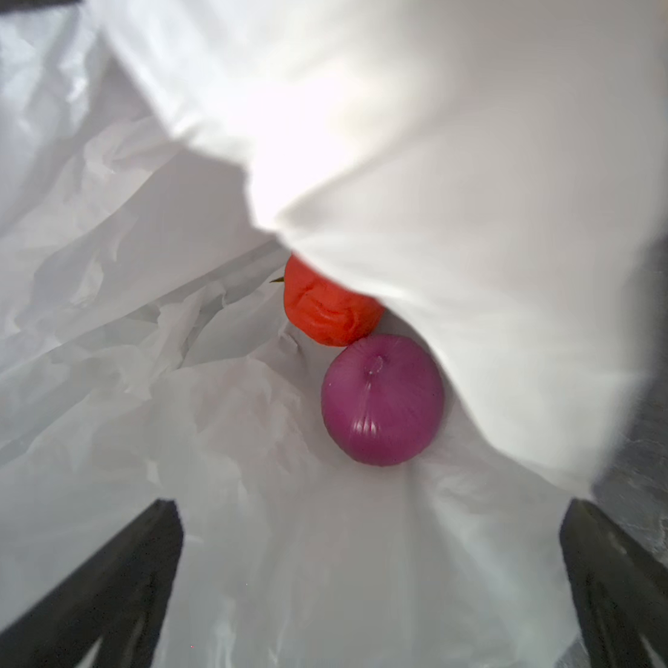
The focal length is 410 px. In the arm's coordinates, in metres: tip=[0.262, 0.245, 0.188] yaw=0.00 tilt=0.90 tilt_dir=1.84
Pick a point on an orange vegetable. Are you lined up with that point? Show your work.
Orange vegetable: at (333, 313)
Going straight down, the gripper lands at: (454, 489)
Gap right in the picture ≈ -0.060 m
Gap up in the picture ≈ 0.096 m
Picture right, in the arm's axes = (cos(yaw), sin(yaw)) = (cos(0.00), sin(0.00)) = (1.000, 0.000)
Picture up, in the arm's axes = (-sin(yaw), cos(yaw)) = (0.000, 1.000)
Move = gap right × picture right + gap up × picture up = -0.060 × (1.000, 0.000) + 0.096 × (0.000, 1.000) = (-0.060, 0.096) m
New position = tip + move = (0.262, 0.245) + (-0.060, 0.096) = (0.202, 0.341) m
Distance to move = √((-0.060)² + 0.096²) = 0.113 m
Lined up (within 0.02 m)? 0.113 ≥ 0.02, so no
